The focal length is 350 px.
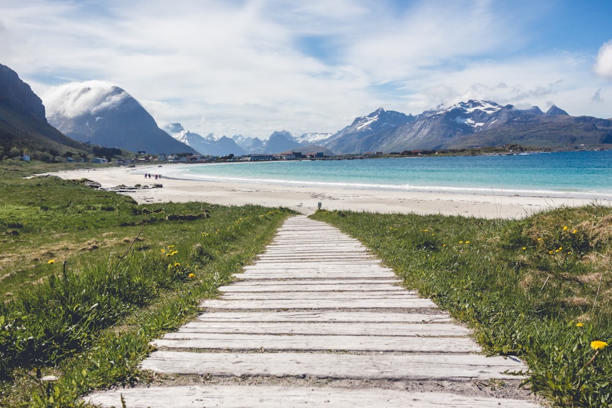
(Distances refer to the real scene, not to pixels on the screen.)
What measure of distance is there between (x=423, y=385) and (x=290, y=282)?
11.3 feet

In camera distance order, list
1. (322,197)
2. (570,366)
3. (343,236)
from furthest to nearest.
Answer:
(322,197) → (343,236) → (570,366)

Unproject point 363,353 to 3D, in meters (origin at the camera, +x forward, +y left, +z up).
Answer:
(3.60, -0.60, -1.54)

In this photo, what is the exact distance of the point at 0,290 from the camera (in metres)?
7.12

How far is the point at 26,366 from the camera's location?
3.73m

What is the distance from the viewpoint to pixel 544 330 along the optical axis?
12.7ft

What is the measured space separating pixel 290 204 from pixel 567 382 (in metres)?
29.4

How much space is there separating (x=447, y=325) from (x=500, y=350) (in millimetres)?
755

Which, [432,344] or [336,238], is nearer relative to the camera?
[432,344]

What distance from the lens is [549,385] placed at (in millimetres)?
2938

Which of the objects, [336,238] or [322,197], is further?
[322,197]

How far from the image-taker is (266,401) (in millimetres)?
2867

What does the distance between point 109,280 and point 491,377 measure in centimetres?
565

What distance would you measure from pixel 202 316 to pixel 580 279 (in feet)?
21.5

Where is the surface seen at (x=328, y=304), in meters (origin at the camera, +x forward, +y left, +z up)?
(5.07, -0.33, -1.46)

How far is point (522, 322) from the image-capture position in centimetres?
421

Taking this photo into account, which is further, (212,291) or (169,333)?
(212,291)

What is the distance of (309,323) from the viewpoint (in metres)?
4.41

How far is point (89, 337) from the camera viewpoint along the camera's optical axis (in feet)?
14.4

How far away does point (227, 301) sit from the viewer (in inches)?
209

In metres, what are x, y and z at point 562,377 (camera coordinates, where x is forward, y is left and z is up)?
(2.97, -2.19, -1.48)

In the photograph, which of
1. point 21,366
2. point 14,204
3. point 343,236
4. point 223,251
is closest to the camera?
point 21,366

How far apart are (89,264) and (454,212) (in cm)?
2375
